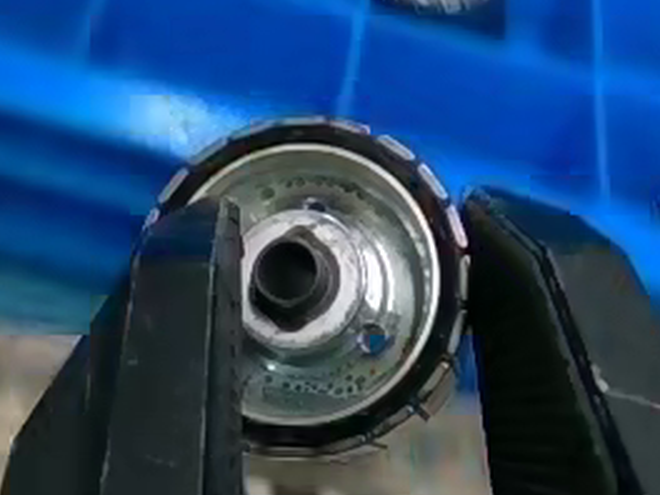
1. is the spot at (x=101, y=191) further away than 30 cm from cam
Return a boolean.
False
2. So how far is the spot at (x=48, y=228) from the spot at (x=206, y=248), in centimetres? Roughly is fine. Leave out the unit.
10
3. 10 cm: is the spot at (x=93, y=151) farther than that from the camera? Return a boolean.
True
4. delta depth the spot at (x=636, y=126) vs the spot at (x=346, y=336), in centimetres? Roughly is fine. Leave out the unit.
13
5. Of the spot at (x=48, y=228) and the spot at (x=598, y=258), which one is farther from the camera?
spot at (x=48, y=228)
6. depth of the spot at (x=206, y=248)
(Unit: centimetres) Roughly is fine. Leave out the unit.
8
7. I'd like to know the distance between the spot at (x=598, y=258) and the spot at (x=93, y=151). (Unit: centimetres) Roughly is fine. Leave out the unit.
10
8. Distance, the spot at (x=101, y=191) to the spot at (x=346, y=336), in centimetres? Roughly is fine. Leave out the unit.
8
